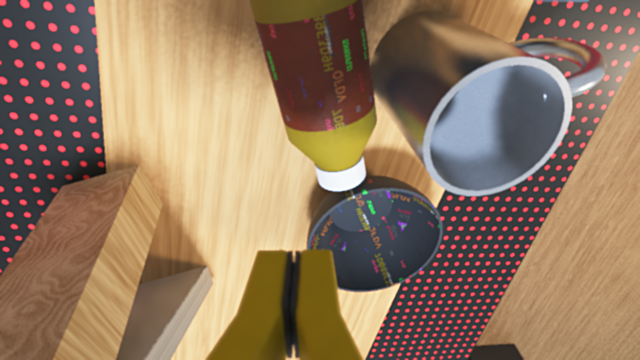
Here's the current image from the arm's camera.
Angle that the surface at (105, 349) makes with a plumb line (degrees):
0
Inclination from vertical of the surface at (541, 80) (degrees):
1
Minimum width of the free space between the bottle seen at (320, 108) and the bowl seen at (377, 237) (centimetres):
0.3
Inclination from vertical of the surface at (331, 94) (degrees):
88
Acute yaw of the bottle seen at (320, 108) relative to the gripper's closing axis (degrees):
80
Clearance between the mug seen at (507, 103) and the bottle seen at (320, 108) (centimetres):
0.5
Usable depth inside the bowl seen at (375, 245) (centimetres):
4.2
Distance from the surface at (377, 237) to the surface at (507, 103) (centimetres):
14.1
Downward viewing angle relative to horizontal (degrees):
55
